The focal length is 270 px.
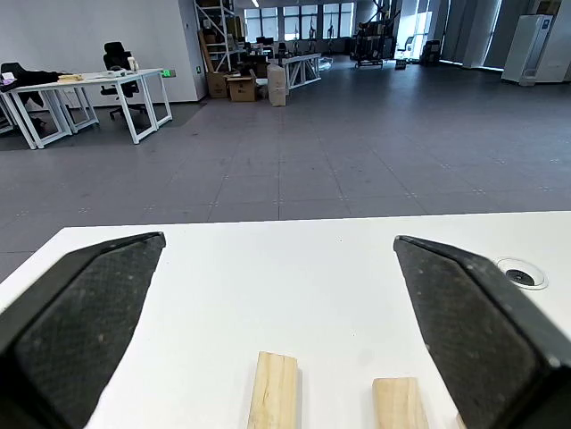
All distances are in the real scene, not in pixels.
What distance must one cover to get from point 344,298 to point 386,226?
0.17m

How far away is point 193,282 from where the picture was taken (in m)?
0.36

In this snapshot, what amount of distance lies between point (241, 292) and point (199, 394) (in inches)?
4.69

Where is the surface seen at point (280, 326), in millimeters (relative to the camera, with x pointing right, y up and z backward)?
(-5, -108, -297)

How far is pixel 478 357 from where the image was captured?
0.06 meters

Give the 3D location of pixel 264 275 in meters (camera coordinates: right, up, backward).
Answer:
(-0.028, -0.063, -0.360)

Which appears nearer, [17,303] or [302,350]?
[17,303]

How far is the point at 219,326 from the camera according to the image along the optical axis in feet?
0.98

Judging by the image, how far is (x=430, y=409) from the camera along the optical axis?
0.23 metres

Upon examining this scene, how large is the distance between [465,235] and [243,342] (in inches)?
14.09

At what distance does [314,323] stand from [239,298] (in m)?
0.10

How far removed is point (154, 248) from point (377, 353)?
0.25 m

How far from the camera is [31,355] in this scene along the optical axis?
4.6 centimetres

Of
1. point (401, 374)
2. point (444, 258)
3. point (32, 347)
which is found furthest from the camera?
point (401, 374)

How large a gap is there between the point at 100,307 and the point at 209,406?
0.716 ft

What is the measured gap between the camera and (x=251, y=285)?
1.140ft

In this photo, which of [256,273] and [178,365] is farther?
[256,273]

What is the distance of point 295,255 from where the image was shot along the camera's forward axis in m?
0.39

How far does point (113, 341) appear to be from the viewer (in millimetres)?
70

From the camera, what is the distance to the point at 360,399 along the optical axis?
23.4 cm

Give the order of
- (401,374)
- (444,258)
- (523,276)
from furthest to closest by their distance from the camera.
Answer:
(523,276) → (401,374) → (444,258)

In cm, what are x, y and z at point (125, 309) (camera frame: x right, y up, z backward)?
(-4.4, -2.3, -7.5)

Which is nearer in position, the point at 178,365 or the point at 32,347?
the point at 32,347
